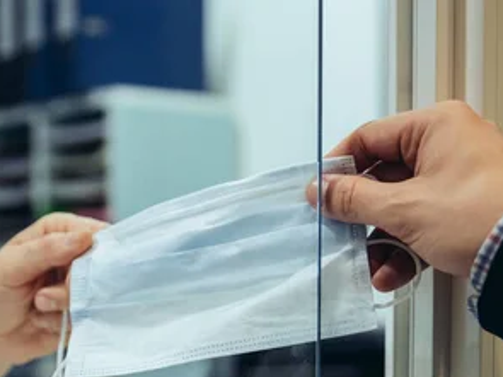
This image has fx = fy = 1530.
Between the surgical face mask seen at (x=213, y=280) and the checkered shirt cuff seen at (x=495, y=244), what's the distance?
A. 6 inches
B. 9 inches
C. 14 inches
-> A. 6 inches
